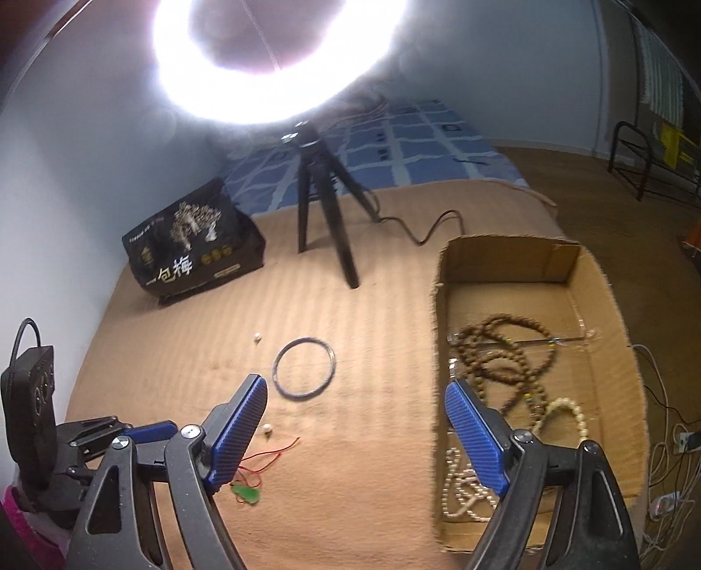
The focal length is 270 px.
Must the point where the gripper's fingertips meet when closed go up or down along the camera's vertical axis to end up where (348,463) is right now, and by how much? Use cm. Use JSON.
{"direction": "down", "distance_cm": 9.9}

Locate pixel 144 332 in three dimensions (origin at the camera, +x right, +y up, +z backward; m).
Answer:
(-0.380, -0.050, -0.383)

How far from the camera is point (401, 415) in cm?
22.0

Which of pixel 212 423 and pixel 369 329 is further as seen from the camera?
pixel 369 329

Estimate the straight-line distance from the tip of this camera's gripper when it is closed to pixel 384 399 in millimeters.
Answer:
118

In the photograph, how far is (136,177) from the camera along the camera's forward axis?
564 mm

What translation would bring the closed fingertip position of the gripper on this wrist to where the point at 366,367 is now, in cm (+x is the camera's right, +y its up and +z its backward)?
(1.2, -2.5, -12.9)

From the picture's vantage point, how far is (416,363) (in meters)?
0.25

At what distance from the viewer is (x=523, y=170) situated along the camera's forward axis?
1020 millimetres

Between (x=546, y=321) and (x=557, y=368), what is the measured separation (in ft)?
0.17

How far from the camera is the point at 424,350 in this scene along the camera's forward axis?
254 millimetres

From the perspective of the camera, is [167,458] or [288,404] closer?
[167,458]

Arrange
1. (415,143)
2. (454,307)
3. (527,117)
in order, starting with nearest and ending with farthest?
(454,307) < (415,143) < (527,117)

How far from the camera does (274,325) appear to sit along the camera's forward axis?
0.32 meters

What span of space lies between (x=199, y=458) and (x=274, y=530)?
0.19 m

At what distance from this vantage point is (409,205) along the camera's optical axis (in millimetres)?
409

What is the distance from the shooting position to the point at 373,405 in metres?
0.23

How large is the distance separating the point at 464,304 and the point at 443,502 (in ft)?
0.62

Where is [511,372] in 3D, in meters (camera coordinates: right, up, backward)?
(0.142, -0.061, -0.208)

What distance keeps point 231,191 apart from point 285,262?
49.1 cm

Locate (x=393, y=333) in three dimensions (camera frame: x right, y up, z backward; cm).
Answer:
(4.1, -3.0, -27.5)

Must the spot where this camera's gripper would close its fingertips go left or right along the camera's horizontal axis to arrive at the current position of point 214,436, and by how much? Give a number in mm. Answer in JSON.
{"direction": "left", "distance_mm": 47}

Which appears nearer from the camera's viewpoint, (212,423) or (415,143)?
(212,423)

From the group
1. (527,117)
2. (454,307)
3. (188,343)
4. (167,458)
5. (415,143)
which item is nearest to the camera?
(167,458)

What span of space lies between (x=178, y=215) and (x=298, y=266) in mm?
204

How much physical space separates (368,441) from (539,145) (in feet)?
6.05

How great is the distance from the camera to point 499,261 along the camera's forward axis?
251mm
